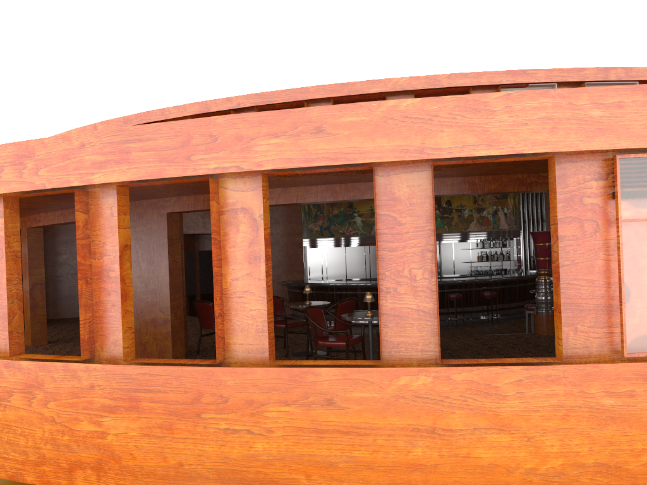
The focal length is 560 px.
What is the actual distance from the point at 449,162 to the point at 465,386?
1.59 meters

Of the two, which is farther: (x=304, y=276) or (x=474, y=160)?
(x=304, y=276)

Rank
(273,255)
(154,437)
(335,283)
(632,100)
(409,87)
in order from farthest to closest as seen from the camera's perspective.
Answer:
(273,255), (335,283), (409,87), (154,437), (632,100)

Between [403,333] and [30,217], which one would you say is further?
[30,217]

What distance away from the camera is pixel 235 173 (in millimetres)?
4429

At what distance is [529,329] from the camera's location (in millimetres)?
11879

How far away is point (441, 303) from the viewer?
1317 centimetres

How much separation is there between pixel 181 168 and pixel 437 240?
41.1ft

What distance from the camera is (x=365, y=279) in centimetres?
1612

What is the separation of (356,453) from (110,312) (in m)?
2.38

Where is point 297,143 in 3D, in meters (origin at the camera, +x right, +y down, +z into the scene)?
(-0.19, -0.78, 4.09)

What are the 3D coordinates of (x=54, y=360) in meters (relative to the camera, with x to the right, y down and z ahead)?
(-2.40, 0.99, 5.01)

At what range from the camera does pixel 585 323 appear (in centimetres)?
405

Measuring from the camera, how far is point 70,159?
4.63 meters

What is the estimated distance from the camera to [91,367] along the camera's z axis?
459 cm

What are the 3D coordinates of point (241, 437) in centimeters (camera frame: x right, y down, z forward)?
(-62, 141, 420)

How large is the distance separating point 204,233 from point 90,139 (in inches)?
437

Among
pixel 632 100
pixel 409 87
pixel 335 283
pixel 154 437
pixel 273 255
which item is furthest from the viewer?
pixel 273 255

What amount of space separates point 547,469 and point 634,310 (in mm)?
1264

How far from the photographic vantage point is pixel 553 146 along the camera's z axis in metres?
3.85

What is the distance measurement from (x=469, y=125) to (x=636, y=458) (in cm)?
255

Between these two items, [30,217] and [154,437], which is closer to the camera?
[154,437]

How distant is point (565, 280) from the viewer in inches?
160
